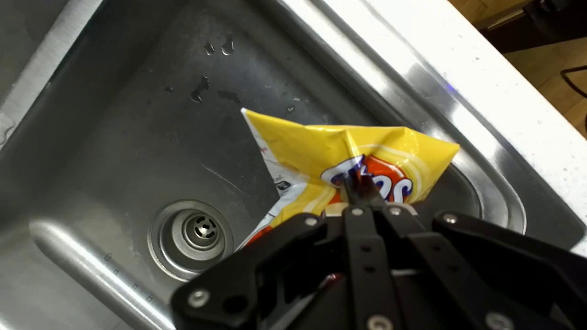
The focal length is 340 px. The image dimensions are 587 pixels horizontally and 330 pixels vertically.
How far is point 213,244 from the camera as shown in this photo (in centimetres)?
43.7

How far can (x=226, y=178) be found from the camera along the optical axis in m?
0.408

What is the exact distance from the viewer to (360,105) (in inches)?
14.24

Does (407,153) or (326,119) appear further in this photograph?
(326,119)

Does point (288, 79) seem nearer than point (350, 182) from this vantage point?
No

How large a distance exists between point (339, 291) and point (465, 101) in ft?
0.744

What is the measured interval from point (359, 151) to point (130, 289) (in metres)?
0.409

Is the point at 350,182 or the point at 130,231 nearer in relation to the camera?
the point at 350,182

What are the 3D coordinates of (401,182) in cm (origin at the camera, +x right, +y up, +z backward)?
(5.4, -0.9, -17.3)

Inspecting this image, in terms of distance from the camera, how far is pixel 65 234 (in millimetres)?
431

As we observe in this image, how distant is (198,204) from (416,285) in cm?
36.5

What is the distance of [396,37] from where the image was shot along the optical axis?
26.4 cm

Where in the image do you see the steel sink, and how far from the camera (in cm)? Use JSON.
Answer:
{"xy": [160, 138], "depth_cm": 40.2}

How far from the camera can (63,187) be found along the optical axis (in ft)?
1.372

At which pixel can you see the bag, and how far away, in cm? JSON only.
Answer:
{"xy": [298, 138], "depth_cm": 17.1}

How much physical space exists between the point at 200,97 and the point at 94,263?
0.854ft

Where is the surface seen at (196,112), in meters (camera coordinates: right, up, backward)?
(-0.116, 0.063, -0.391)

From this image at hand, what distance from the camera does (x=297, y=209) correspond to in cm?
17.7

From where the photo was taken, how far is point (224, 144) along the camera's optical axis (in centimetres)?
39.8
